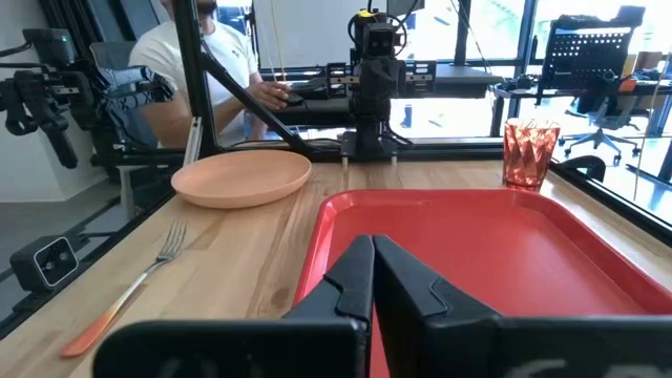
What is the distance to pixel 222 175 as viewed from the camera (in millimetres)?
693

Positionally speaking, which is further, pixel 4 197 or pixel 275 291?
pixel 4 197

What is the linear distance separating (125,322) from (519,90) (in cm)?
260.7

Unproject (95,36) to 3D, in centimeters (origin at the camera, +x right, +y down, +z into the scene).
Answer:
(-169.2, -105.7, 233.0)

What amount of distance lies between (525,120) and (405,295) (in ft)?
2.110

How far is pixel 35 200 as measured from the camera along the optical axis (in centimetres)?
259.7

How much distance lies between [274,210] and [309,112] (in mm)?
555

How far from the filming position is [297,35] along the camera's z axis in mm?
3029

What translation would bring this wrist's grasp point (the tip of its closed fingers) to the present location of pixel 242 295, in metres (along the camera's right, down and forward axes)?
(-0.116, 0.095, 0.257)

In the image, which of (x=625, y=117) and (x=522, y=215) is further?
(x=625, y=117)

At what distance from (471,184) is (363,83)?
0.883 ft

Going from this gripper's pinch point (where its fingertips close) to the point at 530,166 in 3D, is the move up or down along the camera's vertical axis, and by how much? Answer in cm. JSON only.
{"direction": "up", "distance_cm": 5.9}

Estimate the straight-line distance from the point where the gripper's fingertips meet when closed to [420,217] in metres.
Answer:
0.416

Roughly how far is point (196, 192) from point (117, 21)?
2.579 m

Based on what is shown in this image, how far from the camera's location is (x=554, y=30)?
205.9 centimetres

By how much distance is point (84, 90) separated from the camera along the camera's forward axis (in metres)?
0.606

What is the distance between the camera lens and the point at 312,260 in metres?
0.382

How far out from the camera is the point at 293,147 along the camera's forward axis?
0.769 m

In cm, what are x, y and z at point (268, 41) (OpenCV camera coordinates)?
(-66.2, -135.4, 311.3)

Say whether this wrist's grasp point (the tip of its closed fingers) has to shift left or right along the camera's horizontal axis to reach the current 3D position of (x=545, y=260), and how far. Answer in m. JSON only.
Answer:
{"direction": "right", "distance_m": 0.234}

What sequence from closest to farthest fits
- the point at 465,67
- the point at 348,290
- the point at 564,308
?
the point at 348,290 → the point at 564,308 → the point at 465,67

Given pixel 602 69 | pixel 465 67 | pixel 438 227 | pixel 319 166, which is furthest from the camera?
pixel 602 69

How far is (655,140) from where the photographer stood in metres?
2.840

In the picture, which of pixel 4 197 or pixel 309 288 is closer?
pixel 309 288

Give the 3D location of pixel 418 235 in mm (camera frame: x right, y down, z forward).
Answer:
(105, 62, 463)

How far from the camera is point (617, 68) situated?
2149 mm

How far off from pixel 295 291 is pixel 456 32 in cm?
136.4
